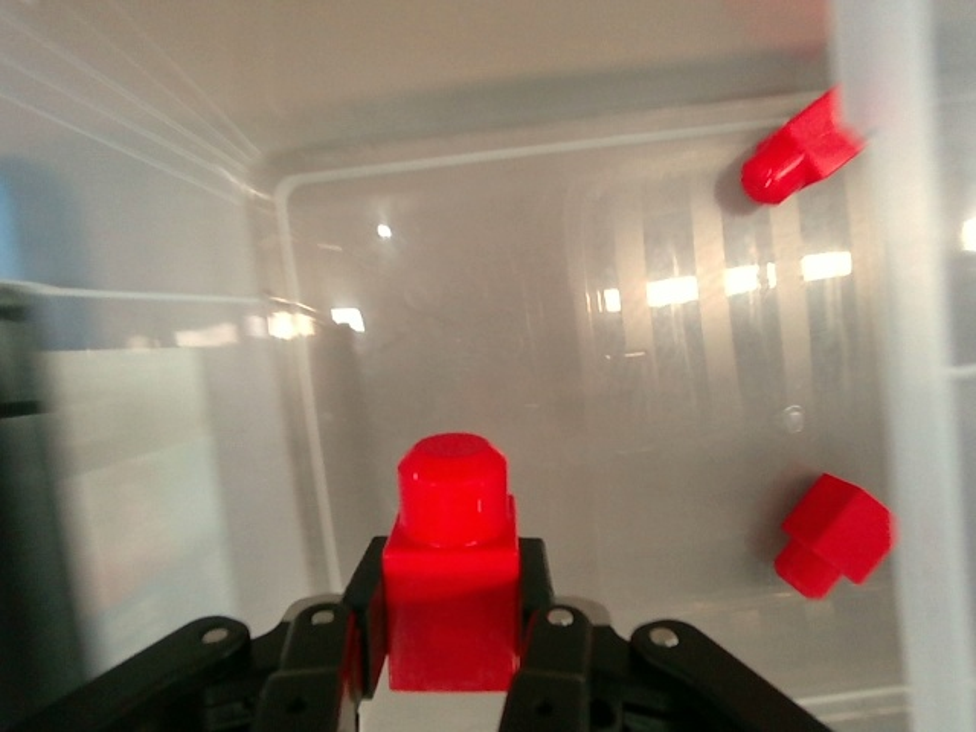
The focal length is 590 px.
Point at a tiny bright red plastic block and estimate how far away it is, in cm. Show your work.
Position in the image: (812, 145)
Edges: (781, 128), (820, 179)
Size in the image = sqrt((820 - 781)**2 + (179 - 128)**2) = 64 px
True size ~ 3.0 cm
Distance from the camera = focal length * true size / size in the image = 590 * 3.0 / 64 = 27.7 cm
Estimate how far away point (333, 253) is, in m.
0.299
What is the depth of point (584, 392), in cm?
30.4
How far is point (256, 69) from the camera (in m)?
0.292
